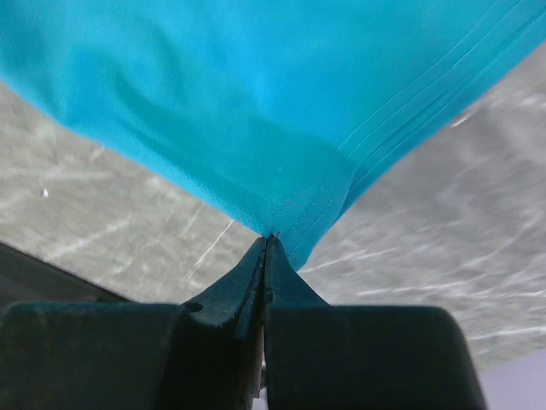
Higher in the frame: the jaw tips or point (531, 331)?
The jaw tips.
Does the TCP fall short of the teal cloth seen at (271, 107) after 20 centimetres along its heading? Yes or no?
No.
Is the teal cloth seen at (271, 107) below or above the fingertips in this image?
Above.
